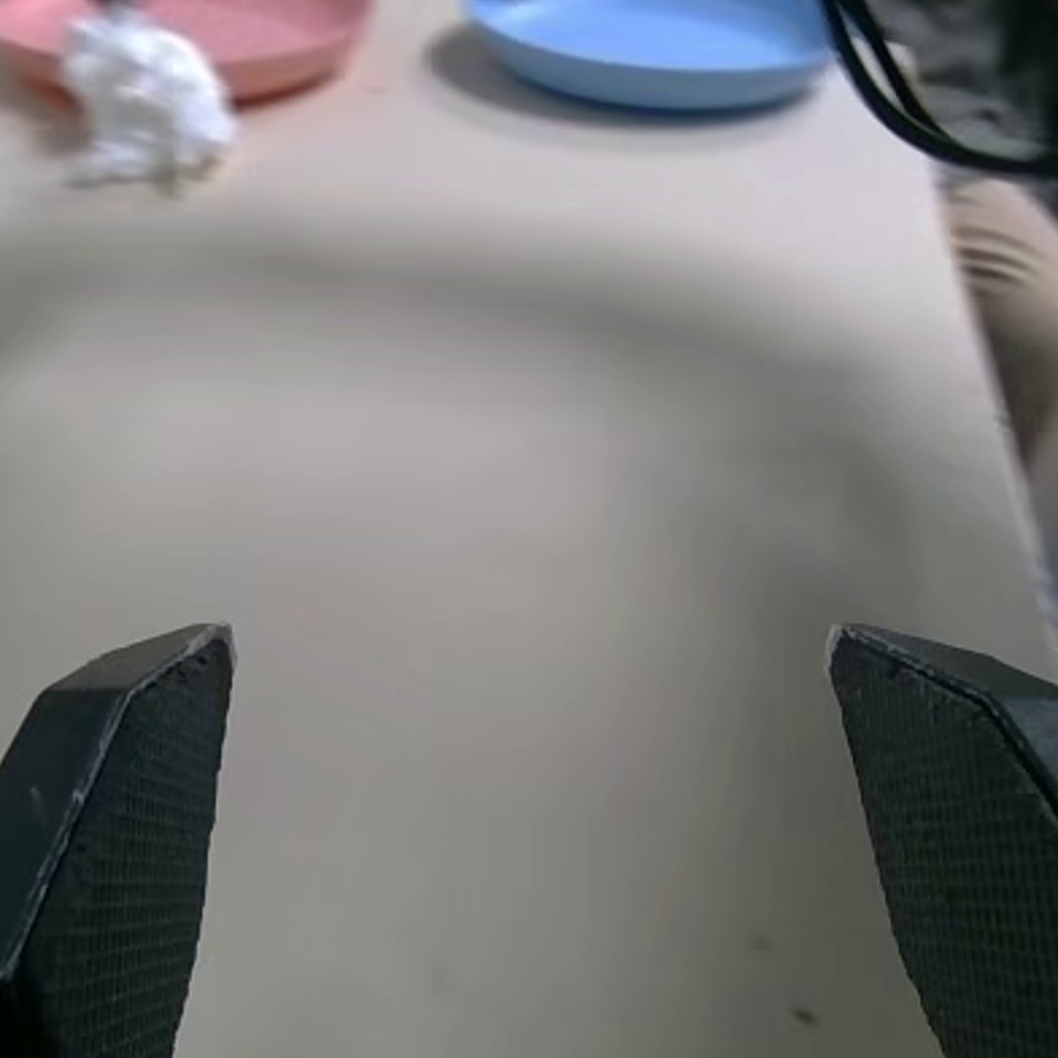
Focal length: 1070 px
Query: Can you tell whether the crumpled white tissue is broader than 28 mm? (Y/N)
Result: Y
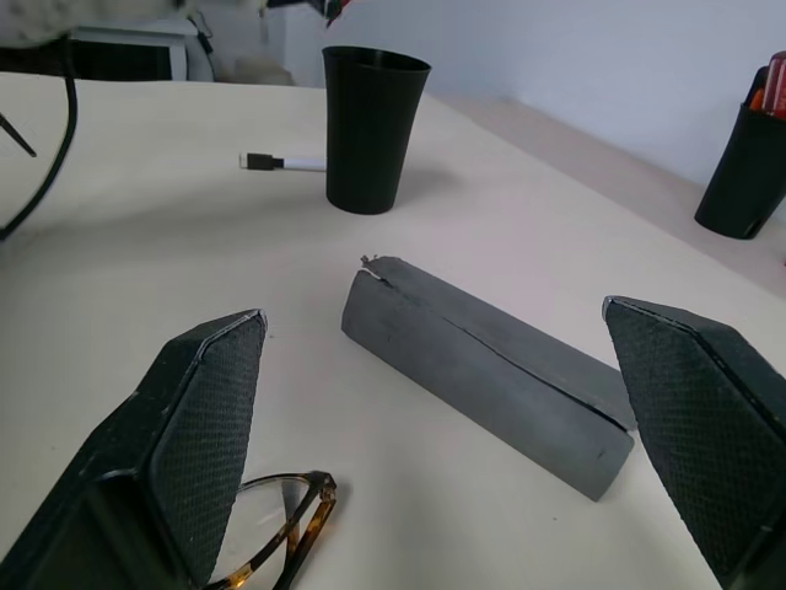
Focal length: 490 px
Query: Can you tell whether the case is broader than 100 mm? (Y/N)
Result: N
